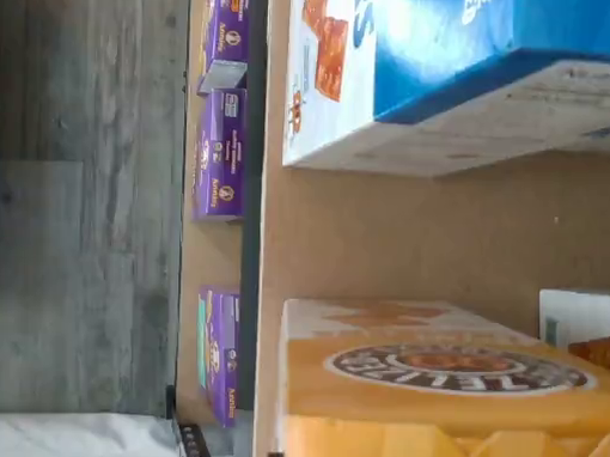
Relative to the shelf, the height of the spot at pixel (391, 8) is 0.144 m.
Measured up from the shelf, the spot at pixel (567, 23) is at 0.213 m.
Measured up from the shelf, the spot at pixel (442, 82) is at 0.179 m.
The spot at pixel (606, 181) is 0.000 m above the shelf.
